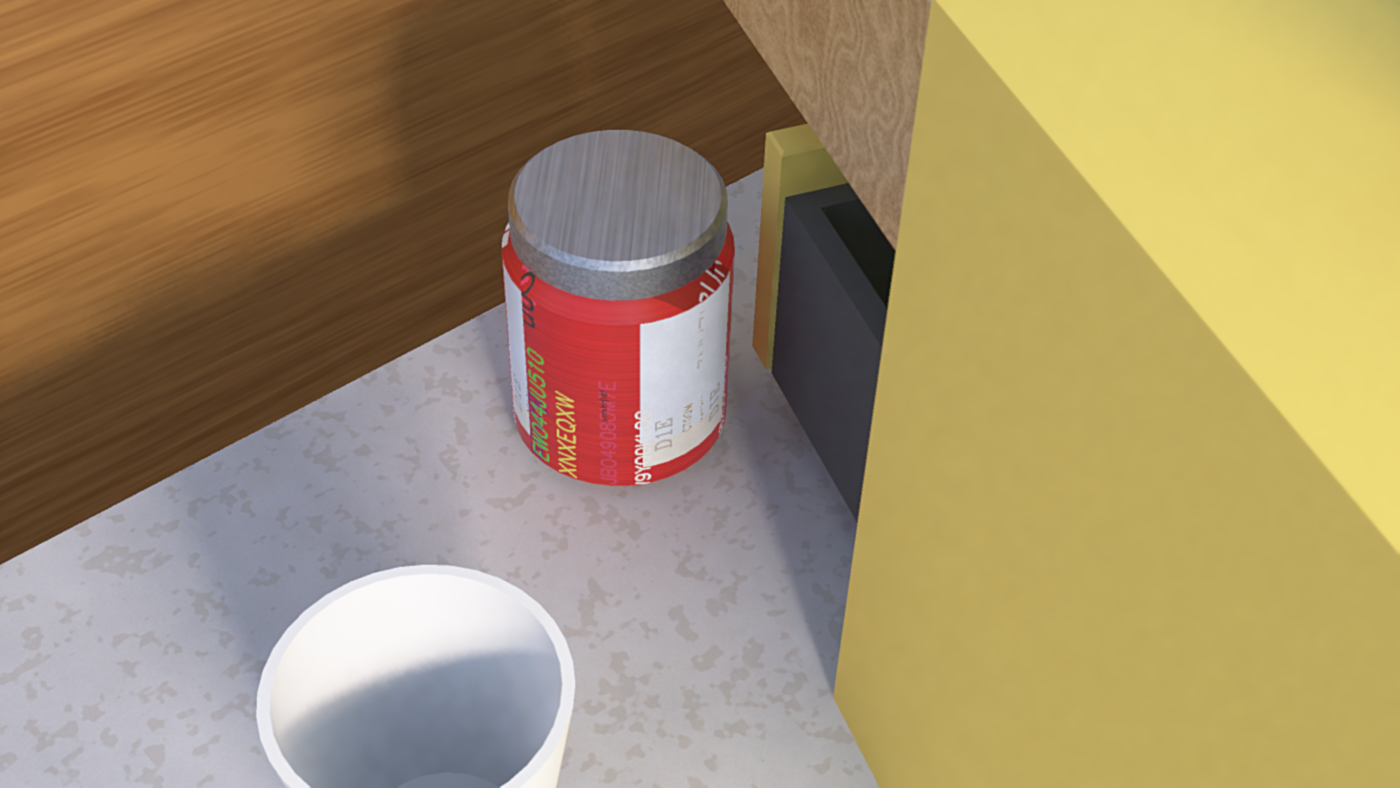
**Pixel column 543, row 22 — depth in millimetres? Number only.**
775

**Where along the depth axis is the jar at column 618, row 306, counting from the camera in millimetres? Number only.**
500

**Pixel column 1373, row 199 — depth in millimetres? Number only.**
296

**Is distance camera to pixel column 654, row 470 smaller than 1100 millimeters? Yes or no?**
Yes

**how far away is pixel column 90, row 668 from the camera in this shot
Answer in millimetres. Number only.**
504

